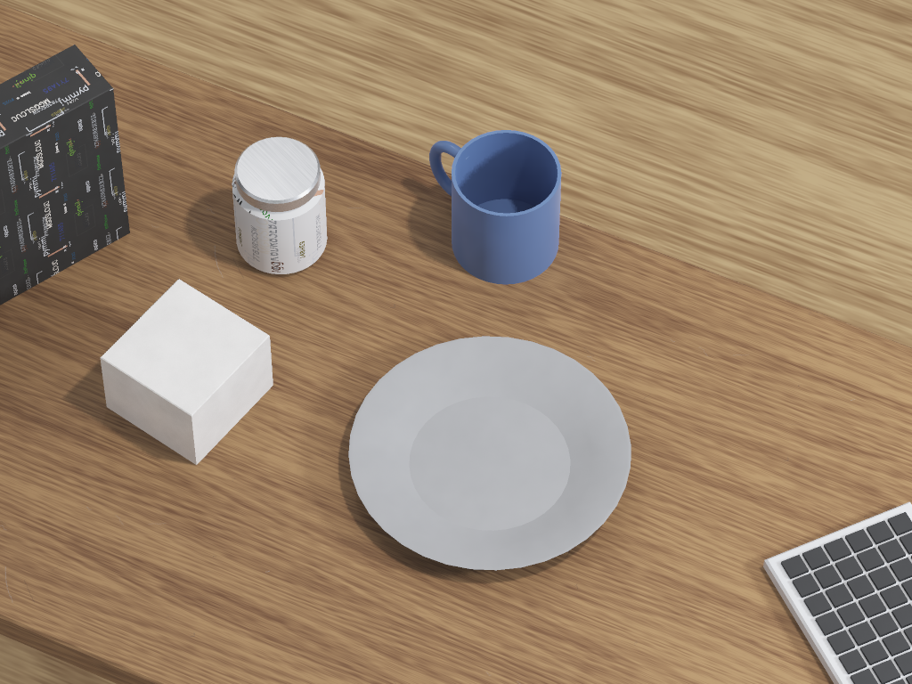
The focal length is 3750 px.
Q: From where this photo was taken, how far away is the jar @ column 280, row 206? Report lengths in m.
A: ~3.04 metres
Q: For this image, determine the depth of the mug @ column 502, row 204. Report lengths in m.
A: ~3.16 metres
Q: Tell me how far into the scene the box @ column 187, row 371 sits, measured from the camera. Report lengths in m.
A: ~2.98 metres
